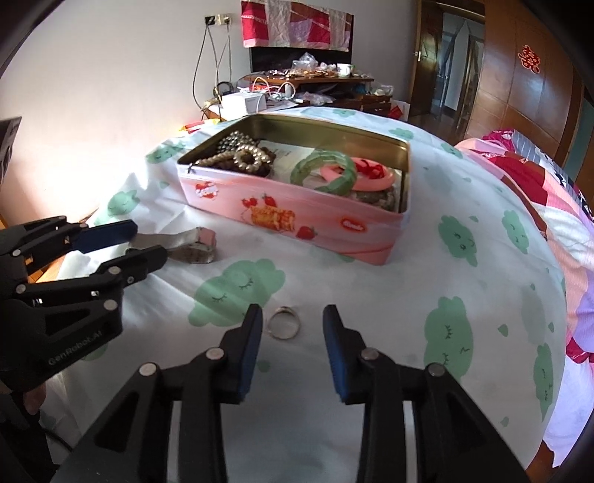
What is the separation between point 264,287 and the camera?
152 mm

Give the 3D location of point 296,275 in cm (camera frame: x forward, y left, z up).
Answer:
(15.7, -0.5, -1.6)

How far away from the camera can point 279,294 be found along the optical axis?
0.149m

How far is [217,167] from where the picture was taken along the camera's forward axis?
192mm

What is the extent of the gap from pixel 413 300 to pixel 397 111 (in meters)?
2.721

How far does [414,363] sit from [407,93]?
3.340 m

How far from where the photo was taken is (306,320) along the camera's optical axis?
0.136 meters

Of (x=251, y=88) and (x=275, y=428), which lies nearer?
(x=275, y=428)

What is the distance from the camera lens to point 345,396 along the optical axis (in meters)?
0.063

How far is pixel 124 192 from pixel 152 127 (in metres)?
1.297

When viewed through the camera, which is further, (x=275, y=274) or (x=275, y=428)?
(x=275, y=274)

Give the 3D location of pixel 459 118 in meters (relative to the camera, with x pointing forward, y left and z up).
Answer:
(2.668, -3.049, 2.415)

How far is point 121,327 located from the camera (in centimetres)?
8.3

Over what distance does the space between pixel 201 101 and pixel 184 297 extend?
1500 mm

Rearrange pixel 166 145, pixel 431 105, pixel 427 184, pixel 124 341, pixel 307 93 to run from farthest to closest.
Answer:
pixel 431 105
pixel 307 93
pixel 166 145
pixel 427 184
pixel 124 341

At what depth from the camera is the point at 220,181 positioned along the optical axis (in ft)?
0.550

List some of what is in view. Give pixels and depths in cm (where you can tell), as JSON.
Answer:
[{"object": "pink bangle", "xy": [371, 178]}, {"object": "cluttered sideboard", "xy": [307, 80], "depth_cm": 103.1}, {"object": "silver ring", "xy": [283, 322]}]

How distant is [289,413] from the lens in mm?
99
